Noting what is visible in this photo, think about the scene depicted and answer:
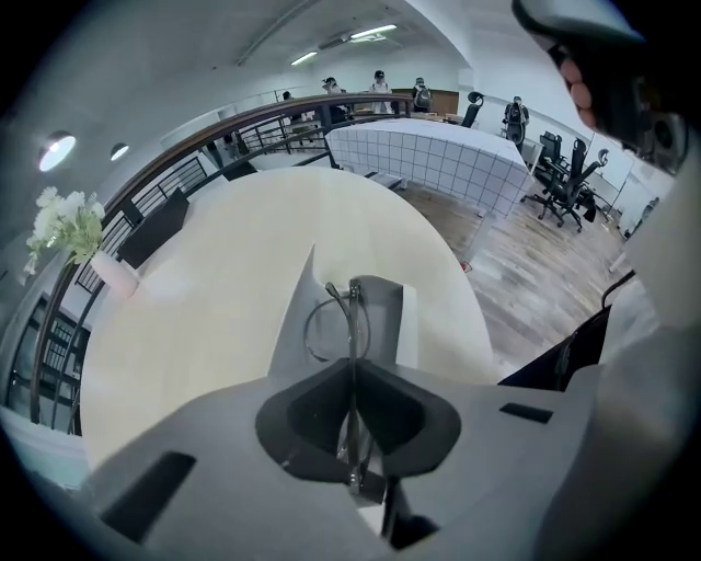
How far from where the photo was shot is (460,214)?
4.084 feet

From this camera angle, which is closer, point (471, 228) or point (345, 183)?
point (345, 183)

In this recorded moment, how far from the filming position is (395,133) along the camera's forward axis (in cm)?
57.1

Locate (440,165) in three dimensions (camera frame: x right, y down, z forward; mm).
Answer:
(388, -478, 565)

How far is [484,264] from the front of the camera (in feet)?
3.005

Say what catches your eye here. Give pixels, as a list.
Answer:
- thin wire-framed glasses (325,329)
- round pale table (219,318)

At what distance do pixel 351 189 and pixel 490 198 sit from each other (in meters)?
0.638

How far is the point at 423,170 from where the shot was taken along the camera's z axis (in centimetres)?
62.7

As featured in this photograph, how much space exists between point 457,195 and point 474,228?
0.758 metres

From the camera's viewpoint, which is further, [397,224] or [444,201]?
[444,201]

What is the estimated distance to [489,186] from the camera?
486 mm

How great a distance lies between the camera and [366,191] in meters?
0.266

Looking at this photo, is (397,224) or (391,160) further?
(391,160)

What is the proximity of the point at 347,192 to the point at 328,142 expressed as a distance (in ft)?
2.801

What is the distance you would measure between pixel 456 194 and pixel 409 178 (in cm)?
23.3

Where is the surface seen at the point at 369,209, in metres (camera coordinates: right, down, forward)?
(0.031, -0.103, 0.233)

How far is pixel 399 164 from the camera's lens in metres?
0.677

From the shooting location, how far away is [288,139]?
2.601ft
